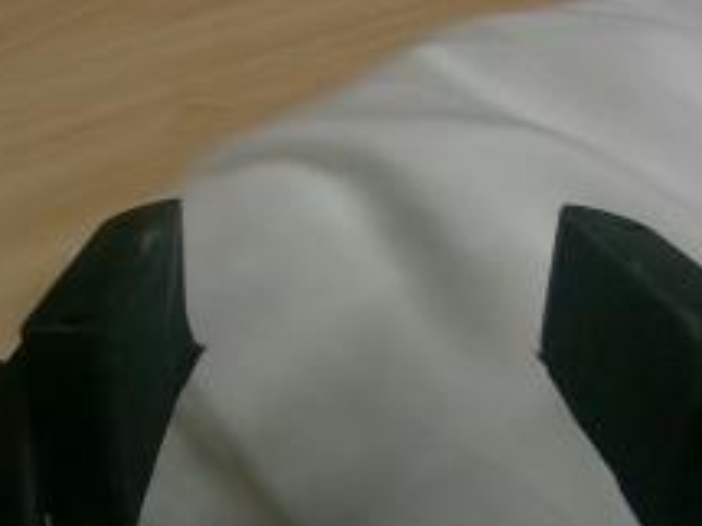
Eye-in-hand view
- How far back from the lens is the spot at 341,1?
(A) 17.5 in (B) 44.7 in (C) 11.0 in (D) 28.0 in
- (C)
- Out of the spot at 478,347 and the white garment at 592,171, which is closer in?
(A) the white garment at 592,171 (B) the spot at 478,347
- (B)
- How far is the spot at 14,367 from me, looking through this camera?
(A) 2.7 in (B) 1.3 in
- (A)
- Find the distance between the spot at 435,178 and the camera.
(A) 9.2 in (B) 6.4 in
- (A)
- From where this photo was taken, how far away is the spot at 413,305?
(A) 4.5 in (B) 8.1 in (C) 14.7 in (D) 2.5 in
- (B)
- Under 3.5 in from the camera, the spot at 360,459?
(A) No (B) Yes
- (A)
